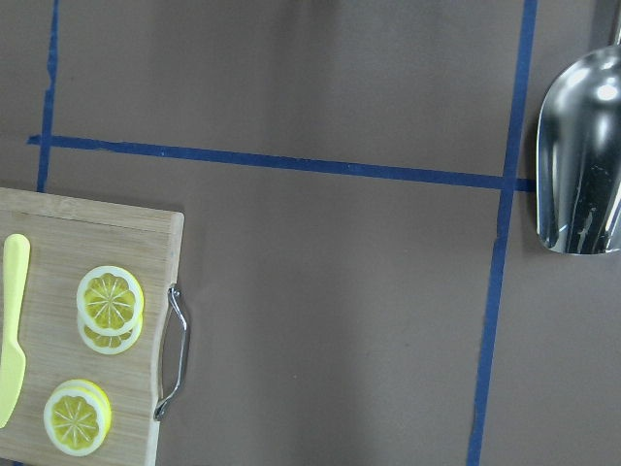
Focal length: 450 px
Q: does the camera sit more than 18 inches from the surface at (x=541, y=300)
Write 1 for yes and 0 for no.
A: 0
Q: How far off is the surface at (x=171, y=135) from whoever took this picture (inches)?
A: 15.3 inches.
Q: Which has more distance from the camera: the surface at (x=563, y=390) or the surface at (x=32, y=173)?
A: The surface at (x=32, y=173).
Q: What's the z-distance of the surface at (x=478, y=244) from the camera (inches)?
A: 14.1 inches.
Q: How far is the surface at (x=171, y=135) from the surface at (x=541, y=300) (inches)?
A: 13.2 inches.
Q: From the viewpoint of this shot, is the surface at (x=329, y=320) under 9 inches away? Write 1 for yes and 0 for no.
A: 0
